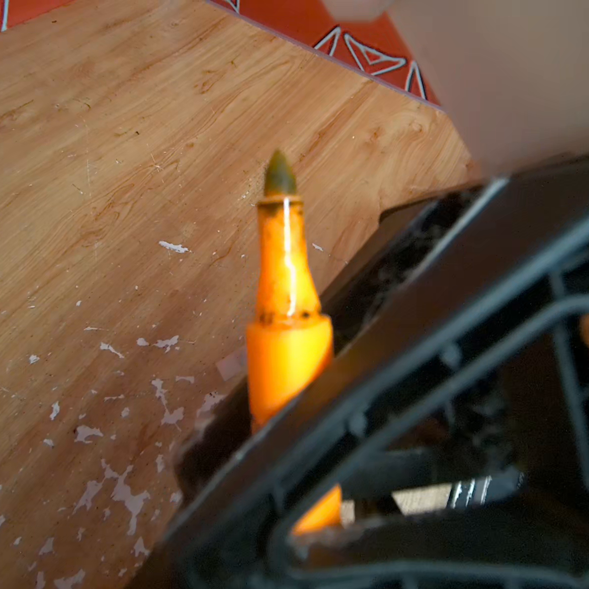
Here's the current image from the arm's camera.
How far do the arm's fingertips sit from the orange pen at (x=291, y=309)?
Estimated at 6.1 cm.

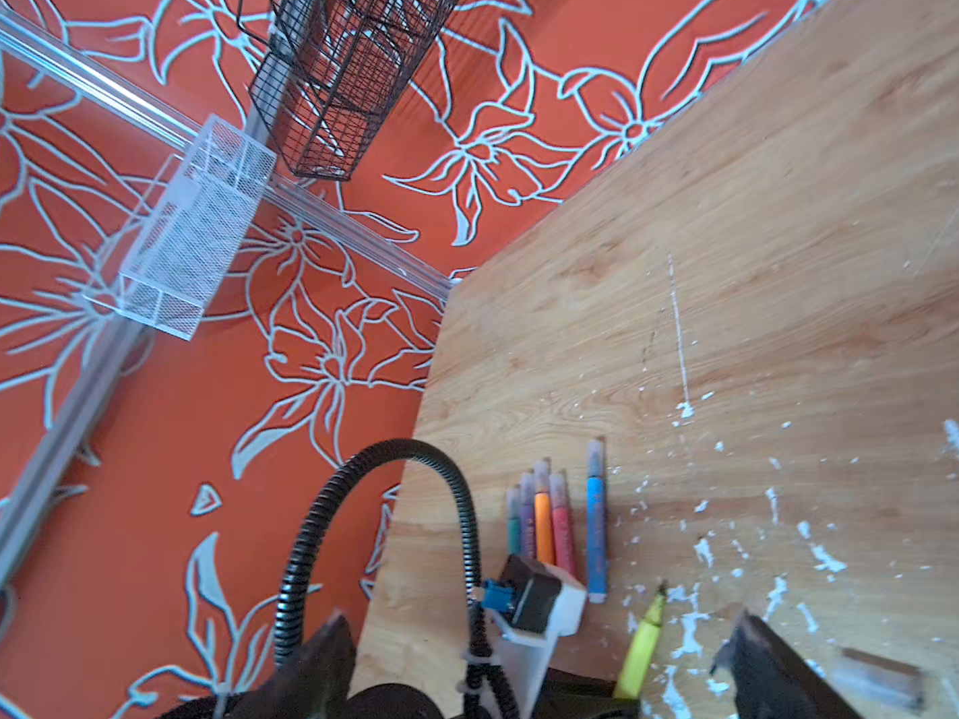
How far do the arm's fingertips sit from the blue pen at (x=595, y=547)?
Estimated at 30.9 cm.

